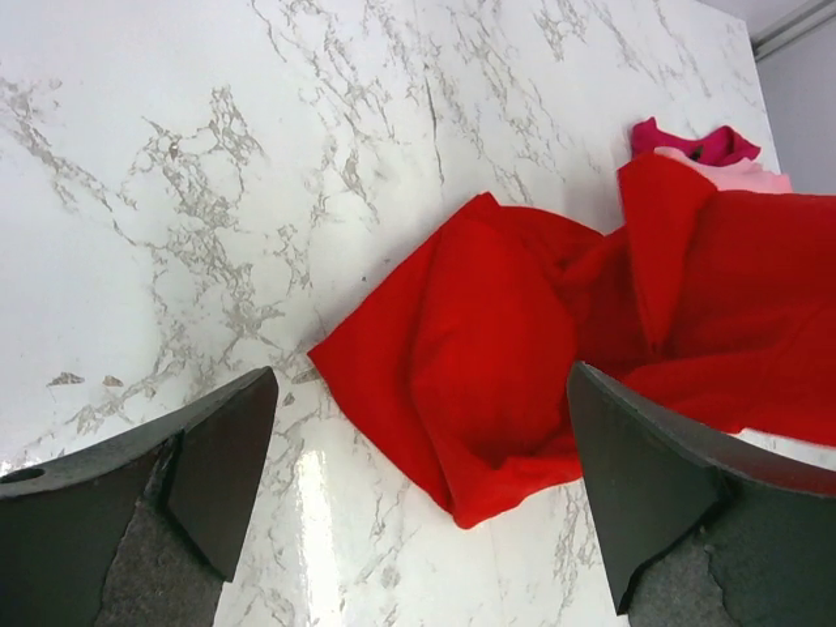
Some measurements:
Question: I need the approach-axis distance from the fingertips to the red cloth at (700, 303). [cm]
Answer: approx. 12.9 cm

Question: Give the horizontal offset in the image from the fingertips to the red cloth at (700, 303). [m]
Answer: 0.175 m to the right

